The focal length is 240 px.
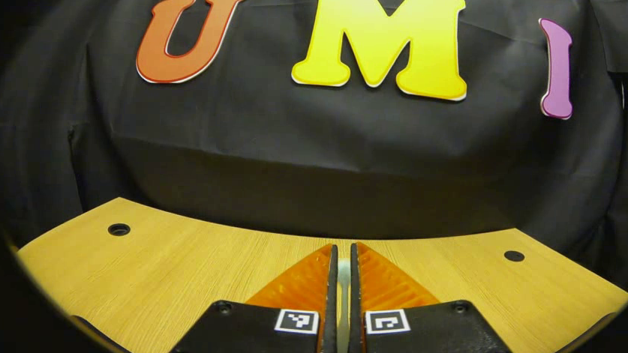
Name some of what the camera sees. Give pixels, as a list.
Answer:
- thin pale strip (344, 294)

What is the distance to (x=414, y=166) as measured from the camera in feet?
1.362

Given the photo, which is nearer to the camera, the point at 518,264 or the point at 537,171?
the point at 518,264

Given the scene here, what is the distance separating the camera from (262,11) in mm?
388

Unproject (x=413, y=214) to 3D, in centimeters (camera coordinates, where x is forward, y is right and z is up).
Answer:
(44.2, 19.3, -9.1)

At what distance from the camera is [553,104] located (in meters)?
0.345

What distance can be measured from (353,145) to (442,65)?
25.5 centimetres

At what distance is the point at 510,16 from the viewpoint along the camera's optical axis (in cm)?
30.9

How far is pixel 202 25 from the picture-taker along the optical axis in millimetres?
398

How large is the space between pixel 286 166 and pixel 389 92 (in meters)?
0.243

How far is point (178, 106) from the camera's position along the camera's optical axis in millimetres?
425

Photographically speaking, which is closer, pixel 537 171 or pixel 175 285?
pixel 175 285

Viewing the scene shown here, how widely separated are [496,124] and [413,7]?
34.1 cm

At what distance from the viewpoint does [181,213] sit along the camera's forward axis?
1.556 feet

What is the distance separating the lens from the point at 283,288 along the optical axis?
0.361ft

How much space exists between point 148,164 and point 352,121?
0.455 metres

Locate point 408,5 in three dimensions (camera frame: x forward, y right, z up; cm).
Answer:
(34.8, 18.4, 40.1)

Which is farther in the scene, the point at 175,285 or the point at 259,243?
the point at 259,243
